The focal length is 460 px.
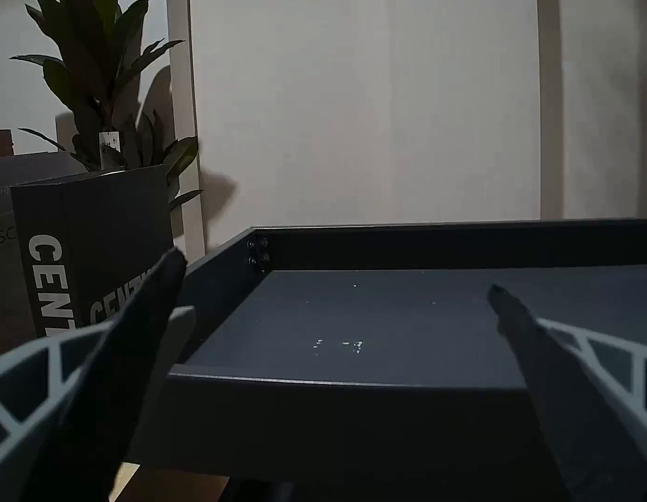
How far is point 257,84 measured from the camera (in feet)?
5.649

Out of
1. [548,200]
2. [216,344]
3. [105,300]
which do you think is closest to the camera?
[105,300]

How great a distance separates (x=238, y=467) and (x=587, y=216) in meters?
1.826

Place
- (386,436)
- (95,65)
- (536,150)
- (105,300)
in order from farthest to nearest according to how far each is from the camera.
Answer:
1. (536,150)
2. (95,65)
3. (105,300)
4. (386,436)

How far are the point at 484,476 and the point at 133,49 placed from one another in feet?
5.593

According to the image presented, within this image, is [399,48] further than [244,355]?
Yes

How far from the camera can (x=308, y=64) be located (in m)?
1.677

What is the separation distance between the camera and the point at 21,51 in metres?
1.772

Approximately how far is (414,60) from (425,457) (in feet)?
4.782

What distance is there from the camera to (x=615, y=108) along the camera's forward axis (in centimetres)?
158.1

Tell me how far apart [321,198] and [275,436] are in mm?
1600

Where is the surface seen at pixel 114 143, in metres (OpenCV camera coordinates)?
(-0.706, -0.347, 1.488)

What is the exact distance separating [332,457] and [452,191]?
4.663 feet

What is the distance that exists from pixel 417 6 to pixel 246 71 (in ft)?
2.303

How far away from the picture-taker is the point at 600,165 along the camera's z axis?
164.1 cm

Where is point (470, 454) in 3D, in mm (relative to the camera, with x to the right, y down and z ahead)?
(67, 95, 212)

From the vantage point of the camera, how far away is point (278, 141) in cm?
176.8

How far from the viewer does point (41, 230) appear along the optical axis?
315 mm

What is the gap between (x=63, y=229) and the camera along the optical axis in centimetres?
31.3

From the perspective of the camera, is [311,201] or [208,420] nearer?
[208,420]

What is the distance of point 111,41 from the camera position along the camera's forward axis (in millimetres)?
1345

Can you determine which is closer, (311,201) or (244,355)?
(244,355)

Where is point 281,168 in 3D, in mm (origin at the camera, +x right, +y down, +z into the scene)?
(-172, -317, 1794)
